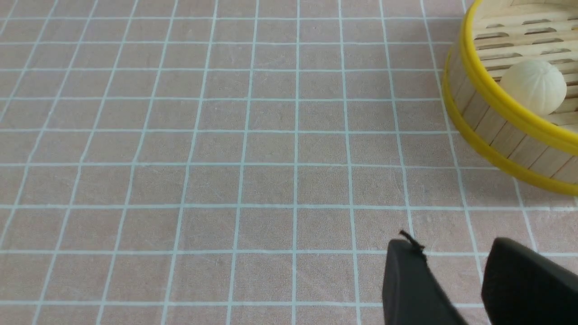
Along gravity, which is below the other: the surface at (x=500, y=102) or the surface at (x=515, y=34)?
the surface at (x=515, y=34)
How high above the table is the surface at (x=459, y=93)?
about 2.9 cm
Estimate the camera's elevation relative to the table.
about 31.2 cm
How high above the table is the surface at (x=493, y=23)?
about 3.0 cm
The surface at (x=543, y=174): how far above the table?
about 1.6 cm
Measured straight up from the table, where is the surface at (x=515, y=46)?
about 2.9 cm
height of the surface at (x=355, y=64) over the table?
about 0.0 cm
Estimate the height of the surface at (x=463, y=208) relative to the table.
about 0.0 cm
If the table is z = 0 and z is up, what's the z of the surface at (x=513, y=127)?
about 5.1 cm
